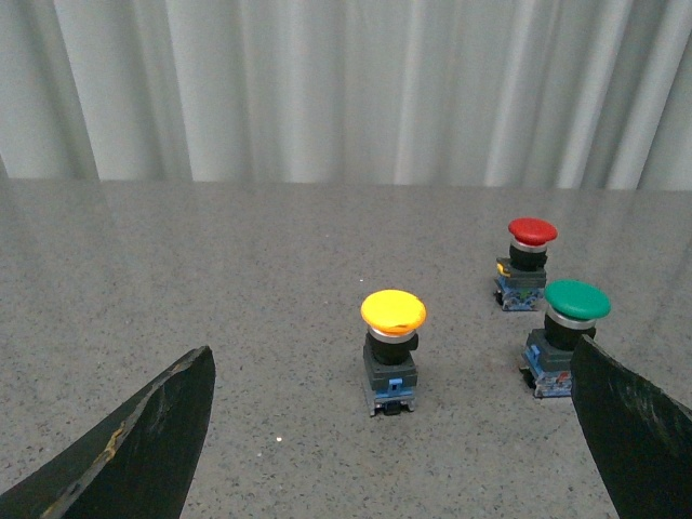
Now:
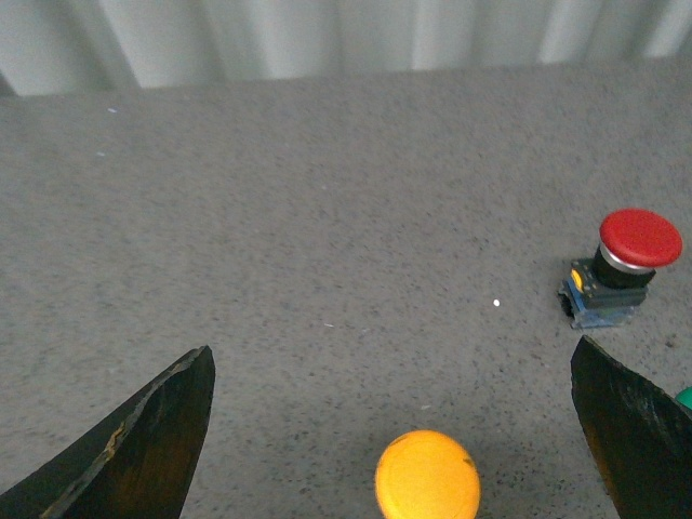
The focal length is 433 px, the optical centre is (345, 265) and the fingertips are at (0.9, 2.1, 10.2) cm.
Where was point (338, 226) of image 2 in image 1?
[337, 255]
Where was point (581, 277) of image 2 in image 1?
[502, 265]
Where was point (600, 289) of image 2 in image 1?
[515, 271]
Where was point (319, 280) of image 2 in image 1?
[320, 280]
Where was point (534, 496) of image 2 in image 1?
[473, 391]
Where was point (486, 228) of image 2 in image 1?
[443, 261]
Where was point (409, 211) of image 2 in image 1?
[388, 250]
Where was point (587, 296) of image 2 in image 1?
[507, 276]
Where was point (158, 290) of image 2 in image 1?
[198, 279]
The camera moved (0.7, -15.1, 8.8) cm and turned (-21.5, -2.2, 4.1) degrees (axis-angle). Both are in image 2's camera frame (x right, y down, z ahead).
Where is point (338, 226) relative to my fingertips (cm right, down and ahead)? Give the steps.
Same point in image 1: (337, 255)
Lens distortion: small
Without the rotation = (337, 255) rotated by (21.5, 2.2, -4.1) degrees = (347, 83)
Shift in y = 83 - 226 = -143 px
Pixels from centre = 83 - 265 = -182 px
Depth = (focal length × move down - pixels from centre × move ahead) / shift = (433 × (-15.1) - (-182) × 8.8) / (-143) = (-6538.3 - (-1601.6)) / (-143) = -4936.7 / (-143) = 34.5 cm
Right of the camera = (x - centre x) × depth / focal length = (338 - 345) × 34.5 / 433 = -0.6 cm
Down from the camera = (y - centre y) × depth / focal length = (226 - 265) × 34.5 / 433 = -3.1 cm
Offset = (right, down, depth) - fingertips = (-0.6, -3.1, 34.5) - (0.9, 2.1, 10.2) = (-1.5, -5.2, 24.3) cm
If I closed now, would that point be between the fingertips? no
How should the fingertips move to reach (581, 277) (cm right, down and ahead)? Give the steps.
Same point in image 1: (502, 265)
Lens distortion: small
Without the rotation = (502, 265) rotated by (21.5, 2.2, -4.1) degrees = (528, 80)
Shift in y = 80 - 277 = -197 px
Pixels from centre = 80 - 265 = -185 px
Depth = (focal length × move down - pixels from centre × move ahead) / shift = (433 × (-15.1) - (-185) × 8.8) / (-197) = (-6538.3 - (-1628)) / (-197) = -4910.3 / (-197) = 24.9 cm
Right of the camera = (x - centre x) × depth / focal length = (581 - 345) × 24.9 / 433 = 13.6 cm
Down from the camera = (y - centre y) × depth / focal length = (277 - 265) × 24.9 / 433 = 0.7 cm
Offset = (right, down, depth) - fingertips = (13.6, 0.7, 24.9) - (0.9, 2.1, 10.2) = (12.7, -1.4, 14.7) cm
If I closed now, would that point be between the fingertips? no
